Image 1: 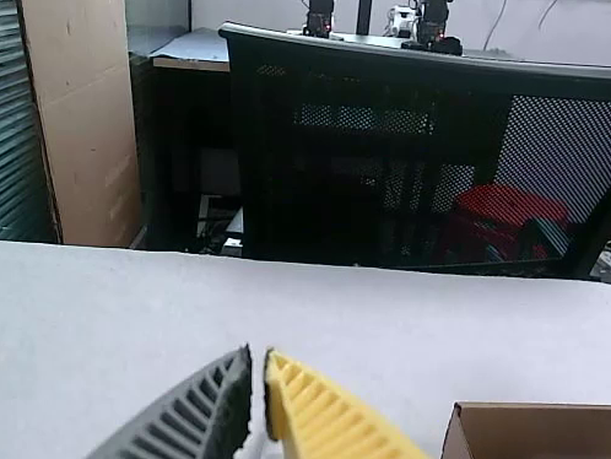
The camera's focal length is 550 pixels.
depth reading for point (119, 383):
405 millimetres.
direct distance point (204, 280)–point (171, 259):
55 millimetres.
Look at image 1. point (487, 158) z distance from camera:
725 millimetres.
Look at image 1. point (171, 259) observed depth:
569 millimetres.
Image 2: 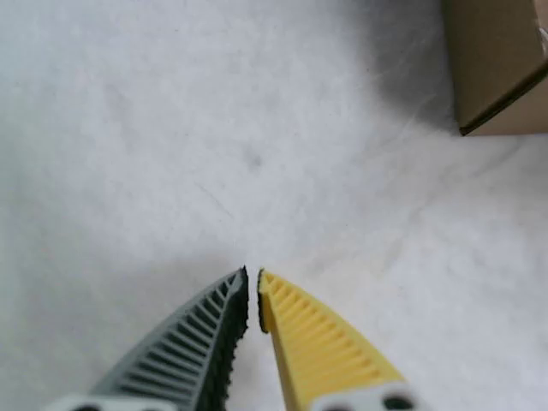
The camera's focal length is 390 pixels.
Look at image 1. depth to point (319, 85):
694 millimetres.
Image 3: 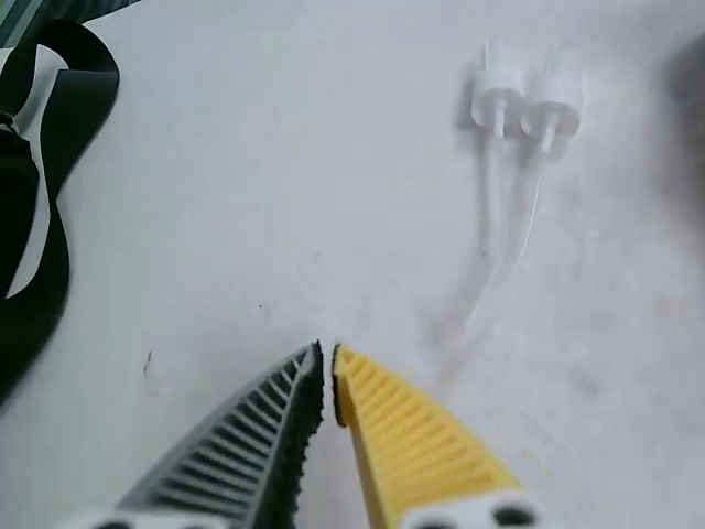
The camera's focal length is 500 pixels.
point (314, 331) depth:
224 millimetres.
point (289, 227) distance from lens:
258 millimetres.
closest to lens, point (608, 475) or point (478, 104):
Point (608, 475).
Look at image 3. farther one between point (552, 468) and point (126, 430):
Point (126, 430).
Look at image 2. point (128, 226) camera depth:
155 millimetres.
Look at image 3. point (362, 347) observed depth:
210 millimetres.
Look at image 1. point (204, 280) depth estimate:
536 millimetres.
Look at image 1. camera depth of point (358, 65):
644 millimetres.
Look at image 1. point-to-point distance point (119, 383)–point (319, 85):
440 millimetres.
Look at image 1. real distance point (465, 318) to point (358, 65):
315 millimetres.
